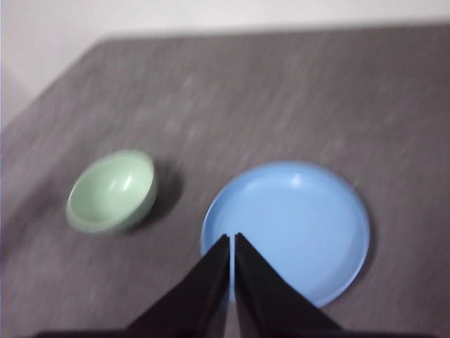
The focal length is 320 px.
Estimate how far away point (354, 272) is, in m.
0.336
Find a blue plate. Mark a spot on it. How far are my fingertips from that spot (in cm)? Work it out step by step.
Where the fingertips would meet: pixel (233, 244), depth ≈ 12.3 cm
Blue plate: pixel (302, 216), depth ≈ 41.6 cm
Ahead = object depth − fingertip depth = 41.6 − 12.3 = 29.3 cm
Right of the fingertips ≈ 9.3 cm
Down from the fingertips ≈ 3.4 cm
Distance = √(ahead² + right² + down²) = √(29.3² + 9.3² + 3.4²) = 30.9 cm
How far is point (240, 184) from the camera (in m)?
0.454
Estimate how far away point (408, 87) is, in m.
0.504
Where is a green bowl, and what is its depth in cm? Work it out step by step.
Position in the image: (113, 195)
Opposite edges: (67, 200), (157, 184)
Apparent span = √((157 − 67)² + (200 − 184)²) = 91 px
Actual span ≈ 13.3 cm
Depth = focal length × actual span / apparent span = 320 × 13.3 / 91 = 46.8 cm
